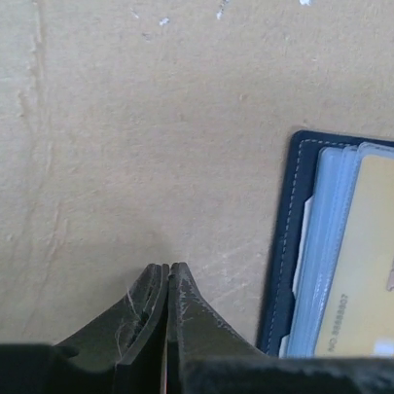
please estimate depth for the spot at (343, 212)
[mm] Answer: 161 mm.
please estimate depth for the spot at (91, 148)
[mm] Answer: 146 mm.
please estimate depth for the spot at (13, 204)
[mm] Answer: 144 mm.
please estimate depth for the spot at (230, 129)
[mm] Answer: 156 mm.
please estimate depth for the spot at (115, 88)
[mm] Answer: 145 mm.
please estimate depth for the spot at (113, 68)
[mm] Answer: 144 mm.
